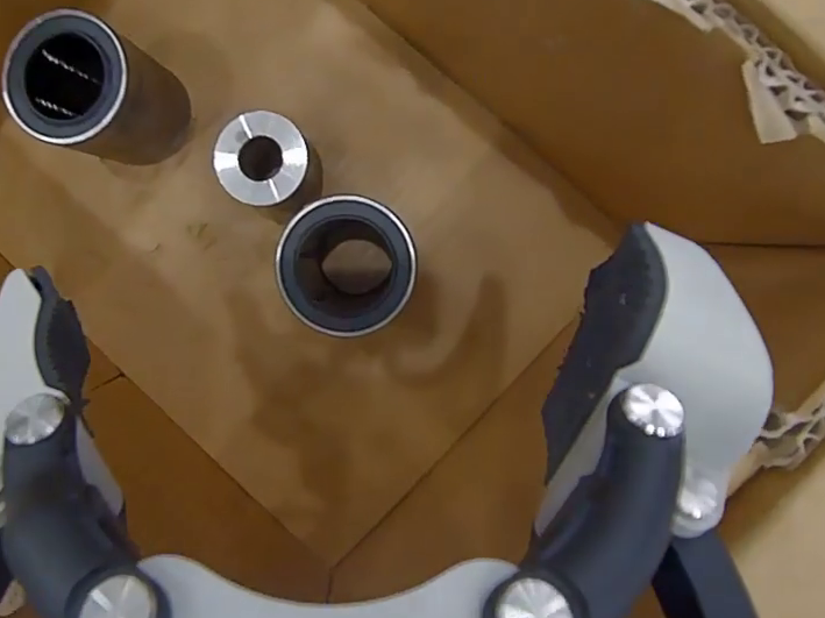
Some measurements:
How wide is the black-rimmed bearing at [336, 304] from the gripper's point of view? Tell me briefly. Somewhere near 5.0 centimetres.
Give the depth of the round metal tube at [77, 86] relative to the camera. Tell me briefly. It's about 23.1 centimetres away.
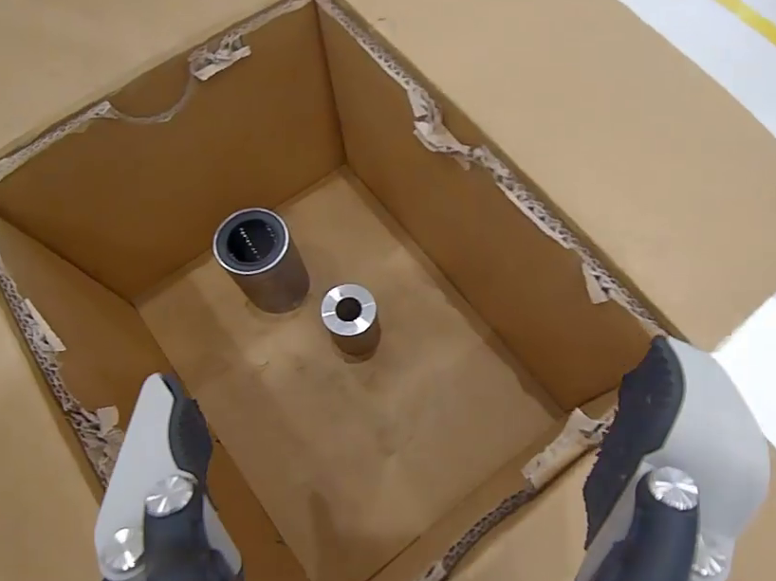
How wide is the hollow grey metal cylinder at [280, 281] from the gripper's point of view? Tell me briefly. Somewhere near 4.7 centimetres.
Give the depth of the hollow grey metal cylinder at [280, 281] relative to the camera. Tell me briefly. It's about 31.6 centimetres away.
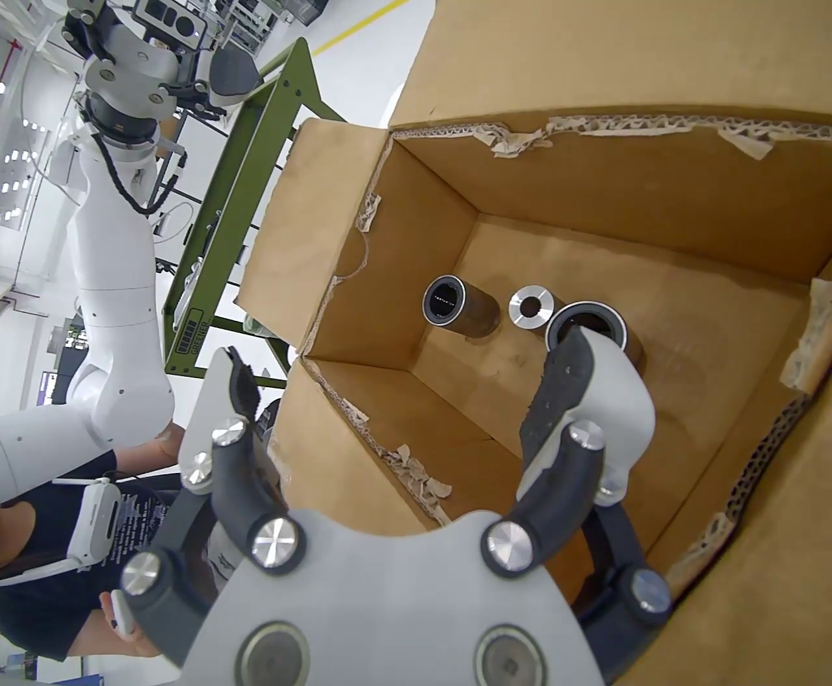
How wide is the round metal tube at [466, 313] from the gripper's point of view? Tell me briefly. Somewhere near 4.6 centimetres.
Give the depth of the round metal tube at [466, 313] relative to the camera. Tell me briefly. It's about 28.4 centimetres away.
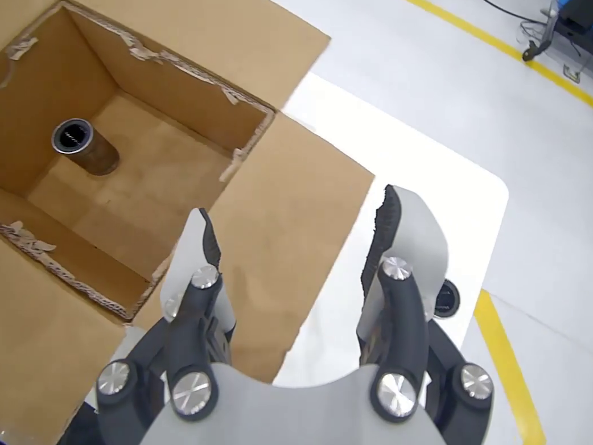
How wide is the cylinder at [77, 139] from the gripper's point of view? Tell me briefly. Somewhere near 4.9 centimetres.
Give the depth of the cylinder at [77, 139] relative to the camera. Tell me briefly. It's about 35.2 centimetres away.
